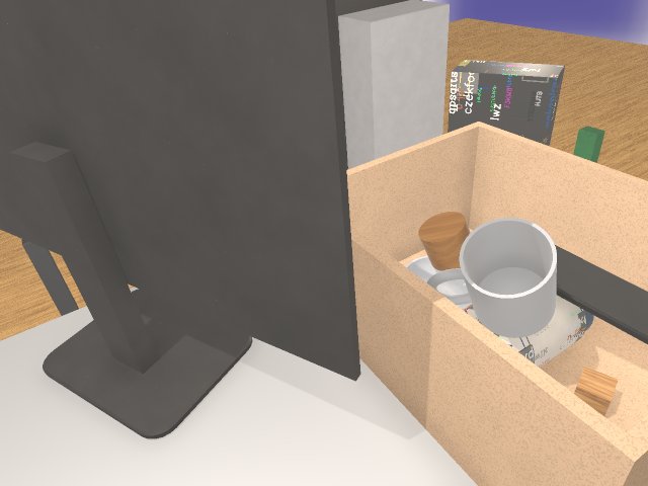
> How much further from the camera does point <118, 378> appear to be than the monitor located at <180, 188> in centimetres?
19.0
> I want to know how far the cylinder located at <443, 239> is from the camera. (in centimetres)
54.8
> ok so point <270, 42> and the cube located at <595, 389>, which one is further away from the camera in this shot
cube located at <595, 389>
